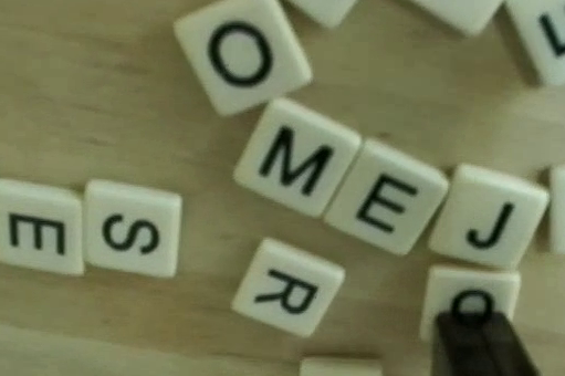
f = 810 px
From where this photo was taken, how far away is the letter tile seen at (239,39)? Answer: 13.9 cm
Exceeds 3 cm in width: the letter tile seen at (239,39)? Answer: no
